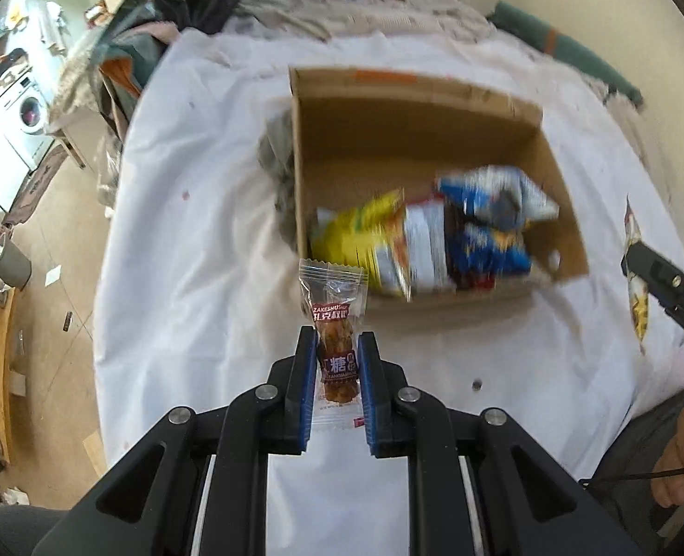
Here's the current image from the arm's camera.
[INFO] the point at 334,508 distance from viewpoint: 7 in
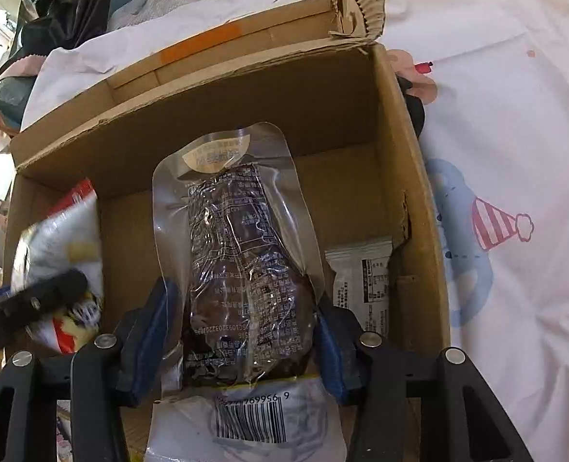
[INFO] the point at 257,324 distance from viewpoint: 4 in
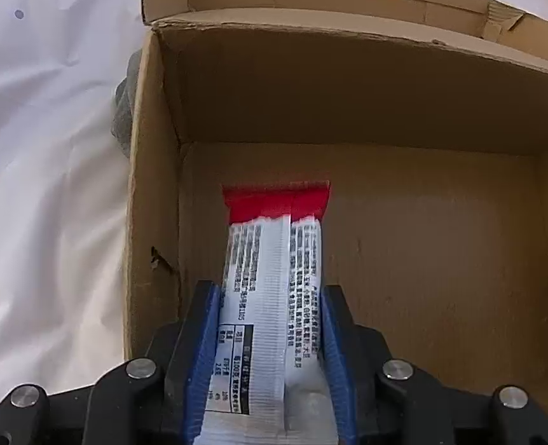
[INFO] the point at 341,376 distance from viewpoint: 3 in
